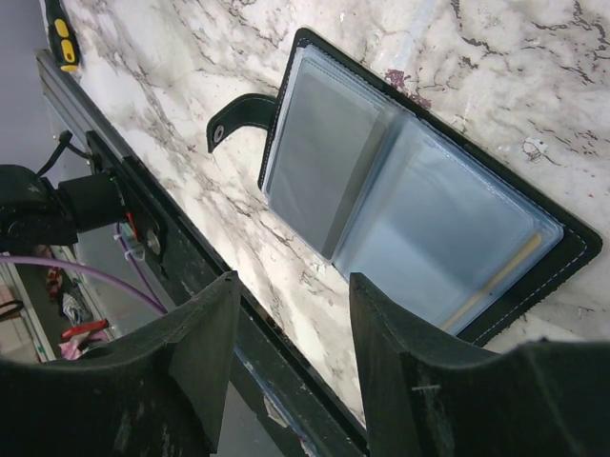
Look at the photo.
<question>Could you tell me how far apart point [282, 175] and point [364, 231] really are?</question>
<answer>Close to 6.1 cm.</answer>
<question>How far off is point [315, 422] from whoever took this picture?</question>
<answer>About 31.1 cm.</answer>
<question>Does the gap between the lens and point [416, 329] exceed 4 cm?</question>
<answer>yes</answer>
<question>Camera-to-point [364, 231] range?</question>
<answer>Looks like 18.5 cm.</answer>
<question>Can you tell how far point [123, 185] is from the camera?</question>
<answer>43.3 cm.</answer>
